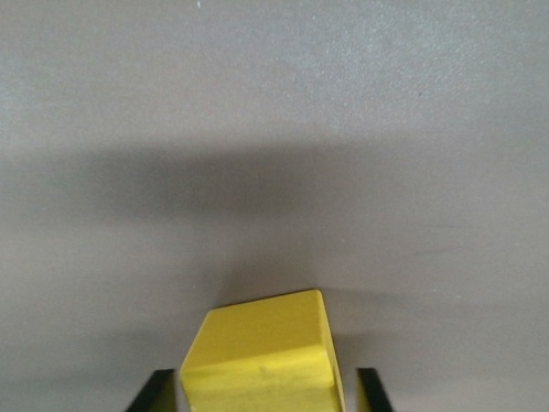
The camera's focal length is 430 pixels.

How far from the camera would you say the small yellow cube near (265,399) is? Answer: The range from the camera to the small yellow cube near (265,399) is 12.9 cm.
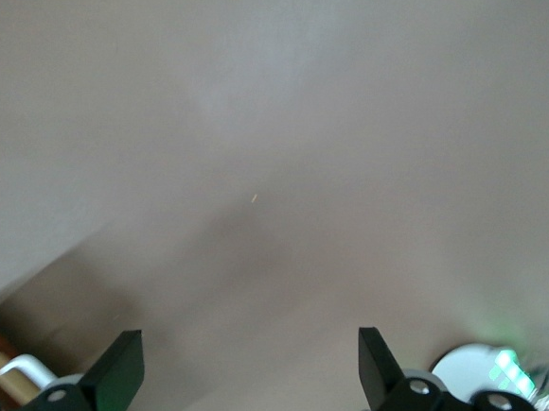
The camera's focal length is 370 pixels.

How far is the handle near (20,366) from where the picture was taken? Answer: The handle near (20,366) appears at a camera distance of 46.6 cm.
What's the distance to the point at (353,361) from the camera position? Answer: The range from the camera to the point at (353,361) is 66.3 cm.
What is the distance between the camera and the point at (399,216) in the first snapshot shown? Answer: Judging by eye, the point at (399,216) in the first snapshot shown is 16.5 cm from the camera.
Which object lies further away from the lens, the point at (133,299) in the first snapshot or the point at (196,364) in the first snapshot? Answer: Comparing the point at (196,364) in the first snapshot and the point at (133,299) in the first snapshot, the more distant object is the point at (133,299) in the first snapshot.
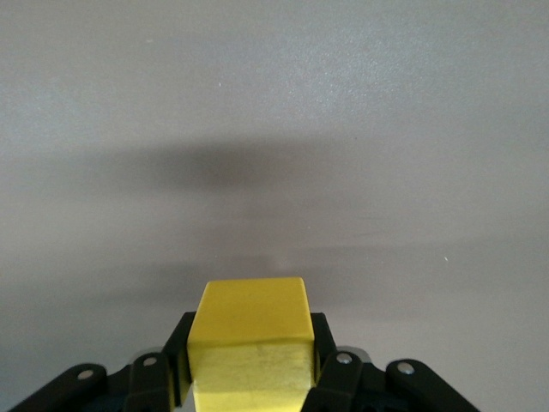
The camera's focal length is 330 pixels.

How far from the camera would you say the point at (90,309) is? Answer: The point at (90,309) has a depth from the camera of 23.2 cm.
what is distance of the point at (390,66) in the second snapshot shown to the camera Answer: The range from the camera to the point at (390,66) in the second snapshot shown is 54.1 cm.
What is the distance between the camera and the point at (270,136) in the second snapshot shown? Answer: The depth of the point at (270,136) in the second snapshot shown is 55.8 cm.
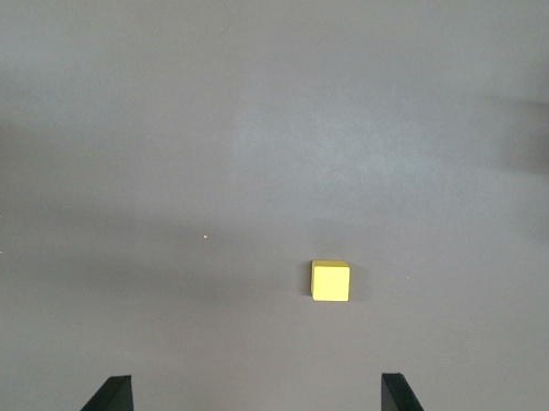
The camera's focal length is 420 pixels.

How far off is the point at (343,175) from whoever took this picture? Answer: The range from the camera to the point at (343,175) is 62.4 cm.
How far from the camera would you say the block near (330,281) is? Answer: The block near (330,281) appears at a camera distance of 59.0 cm.
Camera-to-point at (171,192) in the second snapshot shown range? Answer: Seen from the camera, the point at (171,192) in the second snapshot shown lies at a depth of 57.1 cm.
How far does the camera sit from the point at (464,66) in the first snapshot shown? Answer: The image puts the point at (464,66) in the first snapshot shown at a depth of 15.3 cm.
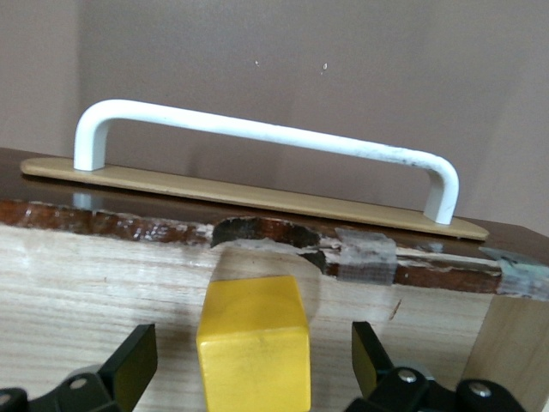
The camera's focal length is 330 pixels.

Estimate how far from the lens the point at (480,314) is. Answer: The estimated depth of the point at (480,314) from the camera is 20.1 cm.
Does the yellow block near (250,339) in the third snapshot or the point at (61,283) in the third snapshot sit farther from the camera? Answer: Of the yellow block near (250,339) in the third snapshot and the point at (61,283) in the third snapshot, the more remote from the camera is the point at (61,283) in the third snapshot.
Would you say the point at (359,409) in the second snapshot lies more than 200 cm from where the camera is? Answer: no
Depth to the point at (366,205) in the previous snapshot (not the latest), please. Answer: Seen from the camera, the point at (366,205) in the previous snapshot (not the latest) lies at a depth of 62.5 cm.
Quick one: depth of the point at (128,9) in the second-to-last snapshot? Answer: The point at (128,9) in the second-to-last snapshot lies at roughly 61.9 cm from the camera.
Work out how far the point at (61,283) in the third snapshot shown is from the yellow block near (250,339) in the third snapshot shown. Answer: Between the point at (61,283) in the third snapshot shown and the yellow block near (250,339) in the third snapshot shown, the distance is 17.3 cm.
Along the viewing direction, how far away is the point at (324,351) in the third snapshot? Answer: Relative to the camera, the point at (324,351) in the third snapshot sits at a depth of 12.2 cm.
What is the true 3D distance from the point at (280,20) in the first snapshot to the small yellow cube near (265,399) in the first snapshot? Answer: The estimated distance from the small yellow cube near (265,399) in the first snapshot to the point at (280,20) in the first snapshot is 12.8 cm.
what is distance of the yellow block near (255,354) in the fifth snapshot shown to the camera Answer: The yellow block near (255,354) in the fifth snapshot shown lies at roughly 14.2 cm from the camera.
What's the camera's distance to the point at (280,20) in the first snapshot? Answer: The point at (280,20) in the first snapshot is at a depth of 15.5 cm.
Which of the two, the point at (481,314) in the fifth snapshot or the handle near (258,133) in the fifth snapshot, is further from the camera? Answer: Of the point at (481,314) in the fifth snapshot and the handle near (258,133) in the fifth snapshot, the more remote from the camera is the point at (481,314) in the fifth snapshot.
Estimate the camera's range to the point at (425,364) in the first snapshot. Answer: The image puts the point at (425,364) in the first snapshot at a depth of 17.7 cm.
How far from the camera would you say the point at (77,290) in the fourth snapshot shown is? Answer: Judging by eye, the point at (77,290) in the fourth snapshot shown is 64.6 cm from the camera.
